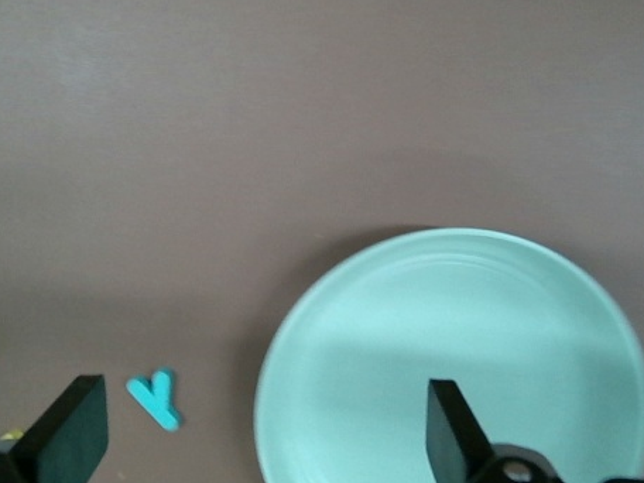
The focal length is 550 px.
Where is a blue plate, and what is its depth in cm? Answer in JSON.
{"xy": [483, 309], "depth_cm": 28.7}
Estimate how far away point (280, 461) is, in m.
0.286
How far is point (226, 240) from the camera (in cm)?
29.7
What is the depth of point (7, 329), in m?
0.303
